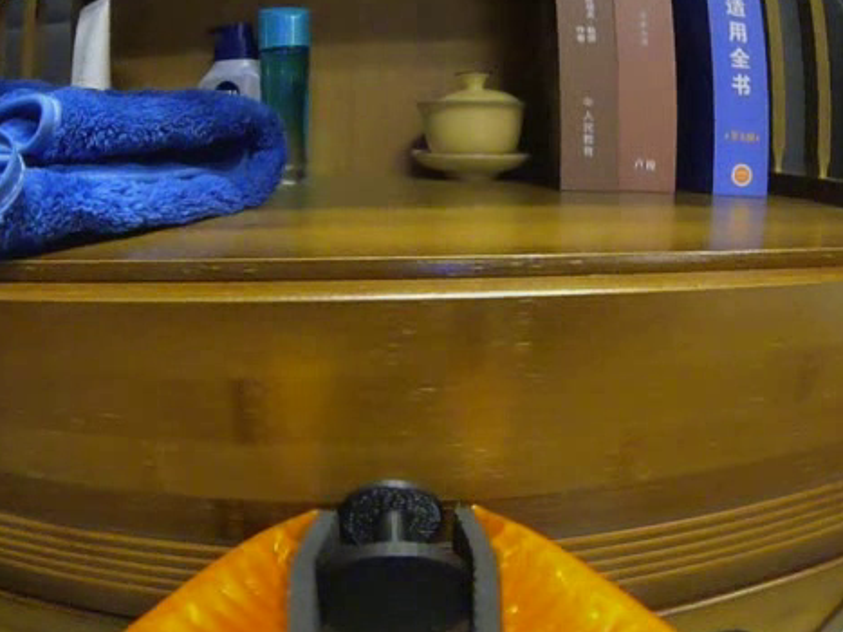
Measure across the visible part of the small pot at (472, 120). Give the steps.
True size ≈ 6.8 cm
Edges: (421, 112), (522, 112)
Apparent size = 522 - 421 = 101 px
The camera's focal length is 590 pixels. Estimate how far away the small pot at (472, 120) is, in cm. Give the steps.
Distance = focal length * true size / apparent size = 590 * 6.8 / 101 = 39.7 cm
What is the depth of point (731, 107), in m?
0.297
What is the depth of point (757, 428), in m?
0.147
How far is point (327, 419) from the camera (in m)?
0.142
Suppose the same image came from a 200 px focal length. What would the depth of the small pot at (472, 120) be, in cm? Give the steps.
Distance = focal length * true size / apparent size = 200 * 6.8 / 101 = 13.5 cm
